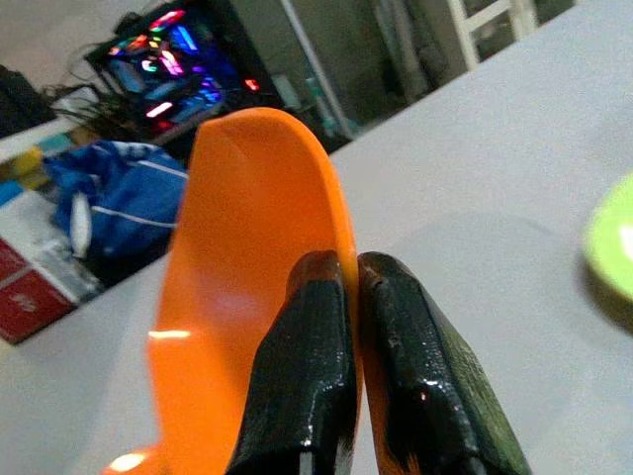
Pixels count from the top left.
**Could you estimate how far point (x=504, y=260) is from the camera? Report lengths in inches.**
11.6

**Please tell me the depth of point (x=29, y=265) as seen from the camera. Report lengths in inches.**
28.2

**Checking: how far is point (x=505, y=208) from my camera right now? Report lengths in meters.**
0.342

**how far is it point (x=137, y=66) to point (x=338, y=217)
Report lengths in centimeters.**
122.4

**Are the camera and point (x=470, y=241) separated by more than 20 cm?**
Yes.

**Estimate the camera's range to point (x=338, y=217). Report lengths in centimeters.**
9.5

